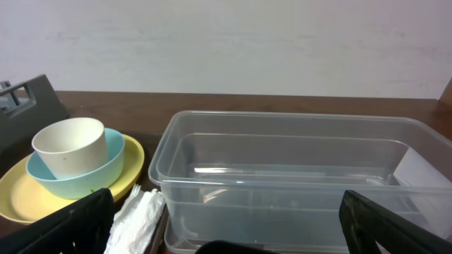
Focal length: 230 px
left or right: which way does the white napkin near (137, 217) go to reach the cup? Answer: left
With respect to the image's vertical axis, is the cup displaced down or up from the white napkin near (137, 217)? Answer: up
